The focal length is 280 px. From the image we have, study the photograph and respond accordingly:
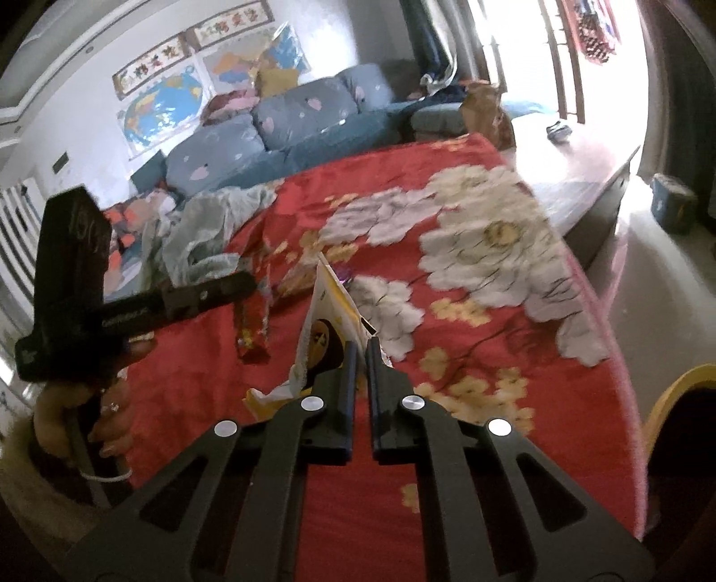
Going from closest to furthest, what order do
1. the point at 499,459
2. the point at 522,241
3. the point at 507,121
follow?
the point at 499,459
the point at 522,241
the point at 507,121

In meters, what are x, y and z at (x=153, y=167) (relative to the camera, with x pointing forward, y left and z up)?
(1.983, 2.031, 1.158)

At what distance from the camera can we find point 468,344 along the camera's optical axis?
0.186 meters

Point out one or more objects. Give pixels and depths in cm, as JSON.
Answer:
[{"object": "blue sofa", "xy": [287, 126], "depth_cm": 216.3}]

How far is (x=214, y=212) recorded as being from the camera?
44.8cm

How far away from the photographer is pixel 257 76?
2.058 m

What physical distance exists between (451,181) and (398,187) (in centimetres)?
8.5

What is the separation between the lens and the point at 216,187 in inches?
70.90

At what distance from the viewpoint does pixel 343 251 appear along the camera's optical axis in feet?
1.062

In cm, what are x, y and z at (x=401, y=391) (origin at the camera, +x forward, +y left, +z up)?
(8.8, -1.4, -3.6)

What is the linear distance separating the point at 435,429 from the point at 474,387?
4.43 inches

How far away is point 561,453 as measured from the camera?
4.16 inches

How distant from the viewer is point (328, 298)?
5.33 inches

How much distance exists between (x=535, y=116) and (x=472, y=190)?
4.599ft

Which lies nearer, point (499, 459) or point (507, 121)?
point (499, 459)

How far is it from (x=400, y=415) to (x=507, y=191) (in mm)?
333

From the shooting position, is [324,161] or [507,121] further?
[324,161]

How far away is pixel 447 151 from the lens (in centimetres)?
48.1
